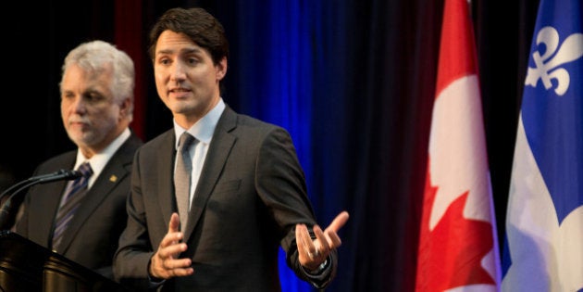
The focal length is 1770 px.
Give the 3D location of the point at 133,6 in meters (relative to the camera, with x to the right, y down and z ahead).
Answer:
(-0.95, -0.84, 10.60)

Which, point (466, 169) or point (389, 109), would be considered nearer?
point (466, 169)

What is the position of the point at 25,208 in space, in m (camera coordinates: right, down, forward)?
(-1.24, 0.29, 8.22)

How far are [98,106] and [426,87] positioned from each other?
60.6 inches

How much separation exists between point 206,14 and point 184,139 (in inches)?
19.3

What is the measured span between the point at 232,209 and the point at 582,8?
1.65m

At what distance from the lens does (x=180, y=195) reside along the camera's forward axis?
6359 millimetres

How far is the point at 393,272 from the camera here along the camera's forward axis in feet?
27.2

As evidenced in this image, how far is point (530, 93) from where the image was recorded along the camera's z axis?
684cm

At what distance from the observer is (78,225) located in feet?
24.9

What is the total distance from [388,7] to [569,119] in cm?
209

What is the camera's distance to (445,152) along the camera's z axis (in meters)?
7.07

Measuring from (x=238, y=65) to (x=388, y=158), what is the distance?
1.40 meters

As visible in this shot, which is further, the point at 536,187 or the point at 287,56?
the point at 287,56

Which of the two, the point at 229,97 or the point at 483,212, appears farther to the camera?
the point at 229,97

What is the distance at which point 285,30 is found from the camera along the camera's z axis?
365 inches

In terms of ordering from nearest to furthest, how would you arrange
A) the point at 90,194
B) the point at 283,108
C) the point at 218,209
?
the point at 218,209 < the point at 90,194 < the point at 283,108

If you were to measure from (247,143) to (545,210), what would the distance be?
46.9 inches

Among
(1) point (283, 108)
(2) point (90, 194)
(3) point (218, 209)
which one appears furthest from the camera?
(1) point (283, 108)

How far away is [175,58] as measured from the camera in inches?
255

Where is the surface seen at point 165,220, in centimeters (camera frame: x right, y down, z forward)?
(-45, 27, 634)

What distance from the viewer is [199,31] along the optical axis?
648cm

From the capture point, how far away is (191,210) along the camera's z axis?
6164 millimetres
